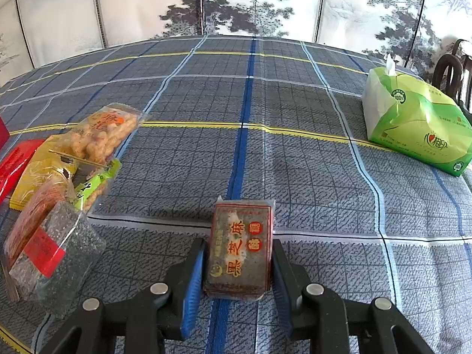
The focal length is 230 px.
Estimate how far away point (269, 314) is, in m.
0.103
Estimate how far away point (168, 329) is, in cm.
6.2
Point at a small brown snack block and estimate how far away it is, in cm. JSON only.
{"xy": [238, 264], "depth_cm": 10.1}
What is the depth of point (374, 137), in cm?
19.3
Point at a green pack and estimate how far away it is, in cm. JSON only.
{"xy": [409, 117], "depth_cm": 16.2}
